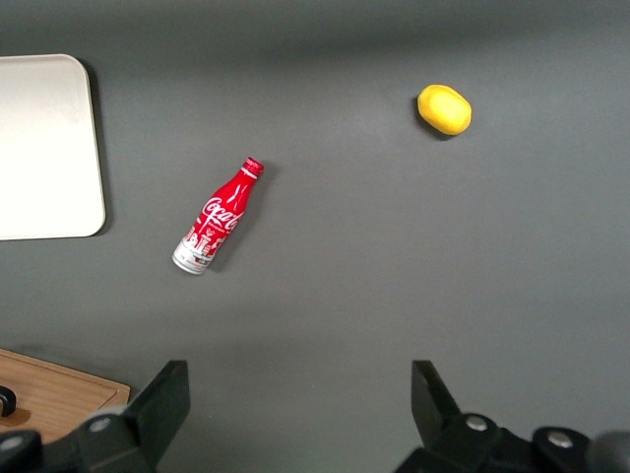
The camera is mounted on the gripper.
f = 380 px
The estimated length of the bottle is 195mm.
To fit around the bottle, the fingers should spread 53mm.
